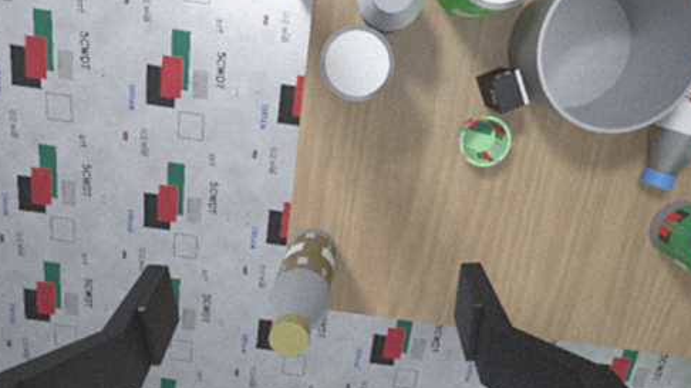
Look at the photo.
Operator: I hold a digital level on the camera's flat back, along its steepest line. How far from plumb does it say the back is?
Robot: 73 deg.
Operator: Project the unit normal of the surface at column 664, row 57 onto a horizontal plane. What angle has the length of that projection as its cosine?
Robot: 3 deg.
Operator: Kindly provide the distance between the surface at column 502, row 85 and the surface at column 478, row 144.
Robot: 3 inches.
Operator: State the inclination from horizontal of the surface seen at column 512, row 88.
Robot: 0 deg.
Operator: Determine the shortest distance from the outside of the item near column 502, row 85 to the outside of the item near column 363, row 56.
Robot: 3 inches.
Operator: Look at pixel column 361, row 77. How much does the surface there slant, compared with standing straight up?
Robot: 90 deg.
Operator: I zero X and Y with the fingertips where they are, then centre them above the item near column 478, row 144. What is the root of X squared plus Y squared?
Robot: 5 inches.
